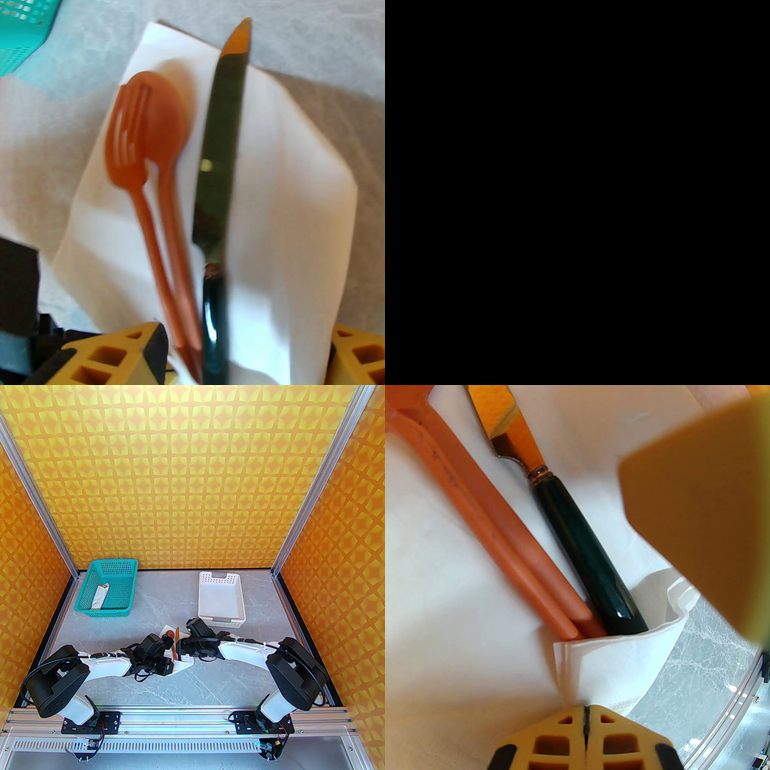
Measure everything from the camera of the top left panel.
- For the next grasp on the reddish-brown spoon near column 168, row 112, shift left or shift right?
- Left.
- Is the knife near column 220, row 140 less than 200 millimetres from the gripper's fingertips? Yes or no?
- Yes.
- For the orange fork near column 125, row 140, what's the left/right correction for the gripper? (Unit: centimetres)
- 5.1 centimetres left.
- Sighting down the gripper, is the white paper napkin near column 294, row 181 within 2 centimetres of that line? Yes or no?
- No.
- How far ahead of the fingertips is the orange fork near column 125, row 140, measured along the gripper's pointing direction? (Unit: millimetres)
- ~55 millimetres.
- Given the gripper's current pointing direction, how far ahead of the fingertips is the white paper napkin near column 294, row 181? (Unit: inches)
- ~1.3 inches.
